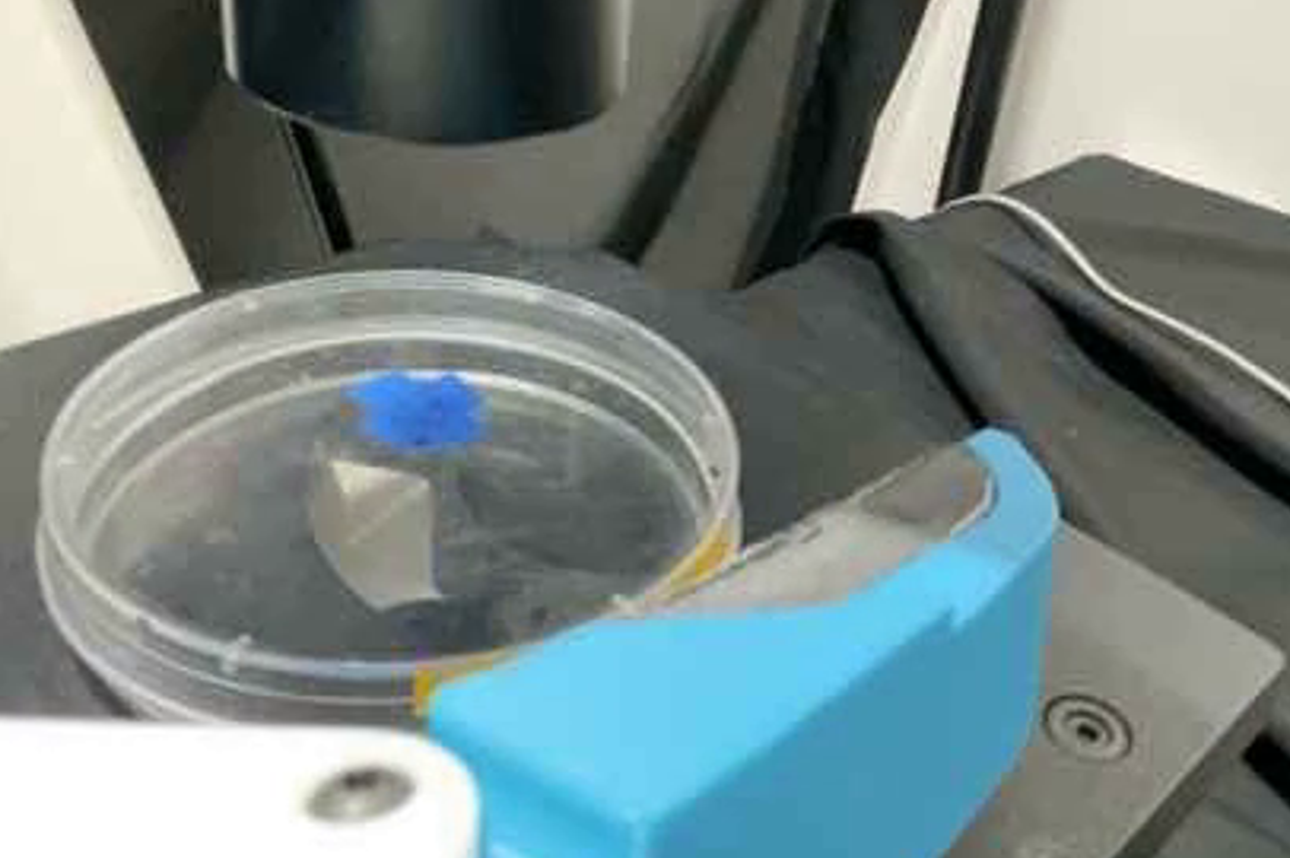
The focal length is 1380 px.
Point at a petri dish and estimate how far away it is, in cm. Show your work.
Location: (341, 487)
Endpoints: (39, 497), (735, 497)
Span in the image = 735 - 39 = 696 px
Real span ≈ 9.1 cm
Depth = focal length × real span / span in the image = 1380 × 9.1 / 696 = 18.0 cm
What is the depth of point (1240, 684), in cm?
20.9
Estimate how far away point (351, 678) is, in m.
0.164
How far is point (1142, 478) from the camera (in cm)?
58.4
